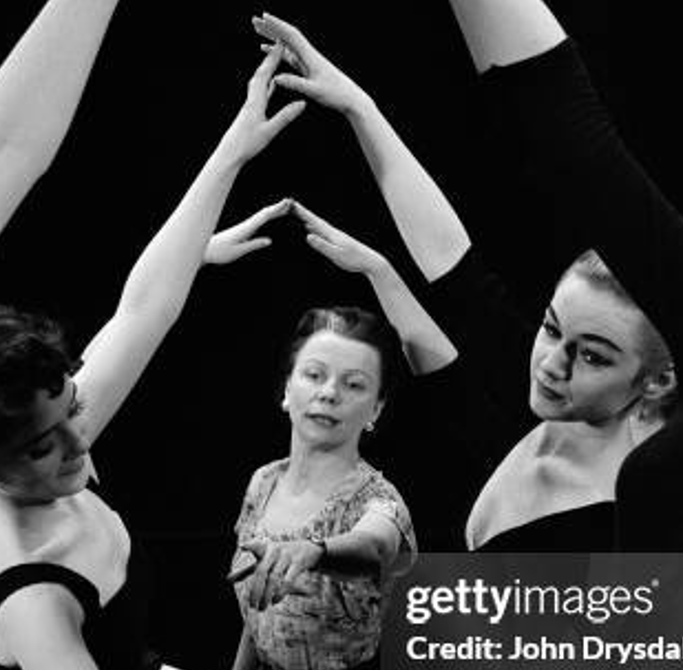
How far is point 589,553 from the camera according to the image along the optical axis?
8.63 feet

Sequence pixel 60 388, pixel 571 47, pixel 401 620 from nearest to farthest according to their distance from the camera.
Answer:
pixel 571 47 → pixel 60 388 → pixel 401 620

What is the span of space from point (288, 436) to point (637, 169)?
9.44ft

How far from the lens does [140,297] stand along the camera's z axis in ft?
8.09

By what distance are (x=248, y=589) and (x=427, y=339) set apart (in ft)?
1.94

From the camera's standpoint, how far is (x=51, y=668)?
7.18 feet

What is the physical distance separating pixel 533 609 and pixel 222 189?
78cm

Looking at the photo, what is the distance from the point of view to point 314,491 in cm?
341

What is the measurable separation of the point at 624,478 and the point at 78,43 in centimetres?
60

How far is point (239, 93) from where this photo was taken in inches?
170

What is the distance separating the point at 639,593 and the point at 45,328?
878 millimetres

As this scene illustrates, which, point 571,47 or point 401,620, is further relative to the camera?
point 401,620

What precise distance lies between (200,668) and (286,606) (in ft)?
3.27

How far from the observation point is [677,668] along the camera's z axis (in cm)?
141

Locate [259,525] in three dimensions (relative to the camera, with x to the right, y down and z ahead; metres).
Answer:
(-0.16, 0.37, 3.45)

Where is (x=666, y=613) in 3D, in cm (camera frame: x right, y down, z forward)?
(26, 22, 143)

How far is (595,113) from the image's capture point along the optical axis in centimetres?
156

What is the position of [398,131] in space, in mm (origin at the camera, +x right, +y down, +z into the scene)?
(136, -482, 4245)

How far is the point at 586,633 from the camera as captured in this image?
2519 millimetres

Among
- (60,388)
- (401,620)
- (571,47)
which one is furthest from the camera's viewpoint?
(401,620)

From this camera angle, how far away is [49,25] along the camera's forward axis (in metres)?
1.54
